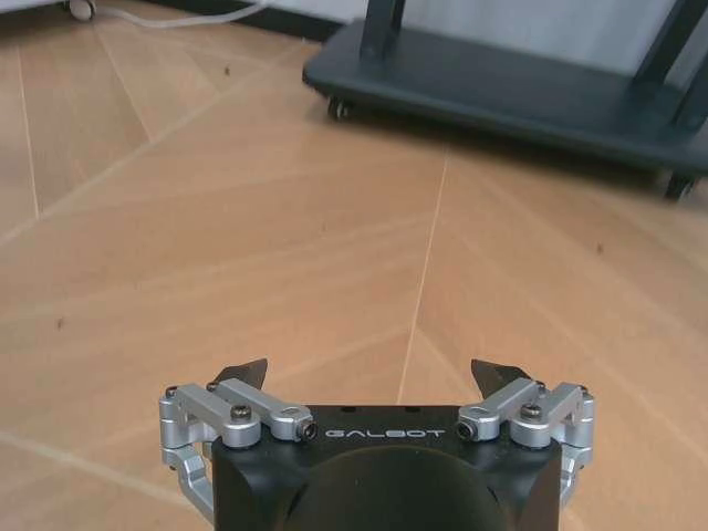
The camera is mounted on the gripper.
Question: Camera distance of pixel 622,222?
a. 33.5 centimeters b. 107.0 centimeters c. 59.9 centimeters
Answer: c

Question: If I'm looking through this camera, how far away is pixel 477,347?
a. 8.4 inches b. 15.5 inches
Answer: b

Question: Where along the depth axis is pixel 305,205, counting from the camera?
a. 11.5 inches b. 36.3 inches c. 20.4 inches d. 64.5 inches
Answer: c

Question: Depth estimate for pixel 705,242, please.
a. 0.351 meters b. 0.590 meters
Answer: b

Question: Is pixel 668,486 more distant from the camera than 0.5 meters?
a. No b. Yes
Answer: a

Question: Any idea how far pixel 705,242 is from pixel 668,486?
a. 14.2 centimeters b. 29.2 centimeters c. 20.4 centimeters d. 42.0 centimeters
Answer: d

